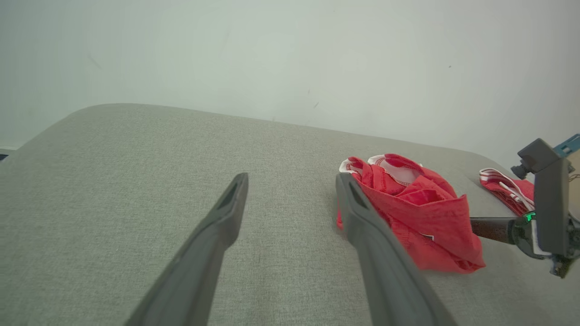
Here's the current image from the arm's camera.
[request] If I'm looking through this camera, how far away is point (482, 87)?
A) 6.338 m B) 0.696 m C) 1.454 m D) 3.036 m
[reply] B) 0.696 m
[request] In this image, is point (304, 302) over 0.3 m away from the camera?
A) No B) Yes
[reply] A) No
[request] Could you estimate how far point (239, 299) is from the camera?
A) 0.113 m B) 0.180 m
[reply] B) 0.180 m
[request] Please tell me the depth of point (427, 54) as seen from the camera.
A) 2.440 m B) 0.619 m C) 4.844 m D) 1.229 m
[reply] B) 0.619 m
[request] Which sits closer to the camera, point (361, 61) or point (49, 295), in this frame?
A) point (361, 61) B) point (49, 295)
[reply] B) point (49, 295)
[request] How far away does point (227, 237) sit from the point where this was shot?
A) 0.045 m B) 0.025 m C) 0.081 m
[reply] C) 0.081 m
